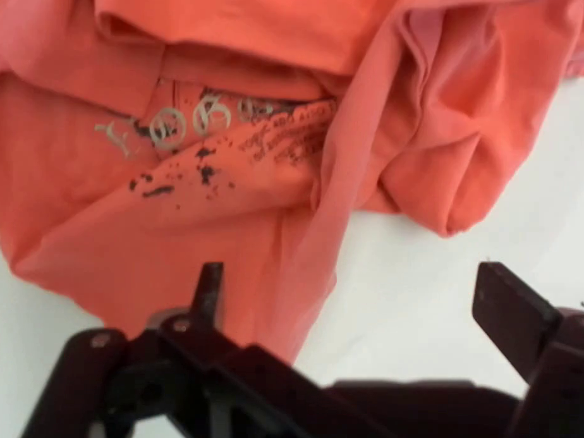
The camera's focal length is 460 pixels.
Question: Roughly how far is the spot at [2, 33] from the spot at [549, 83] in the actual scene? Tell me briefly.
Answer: ~29.3 centimeters

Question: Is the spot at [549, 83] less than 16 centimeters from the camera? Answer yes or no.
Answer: No.

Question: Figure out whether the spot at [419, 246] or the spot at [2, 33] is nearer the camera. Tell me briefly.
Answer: That would be the spot at [2, 33].

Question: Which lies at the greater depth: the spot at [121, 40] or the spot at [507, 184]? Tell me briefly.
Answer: The spot at [507, 184] is further.

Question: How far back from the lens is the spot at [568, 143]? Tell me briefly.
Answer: Maybe 29.4 centimeters.

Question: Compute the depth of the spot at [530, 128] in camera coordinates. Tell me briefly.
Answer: It's 27.8 centimeters away.

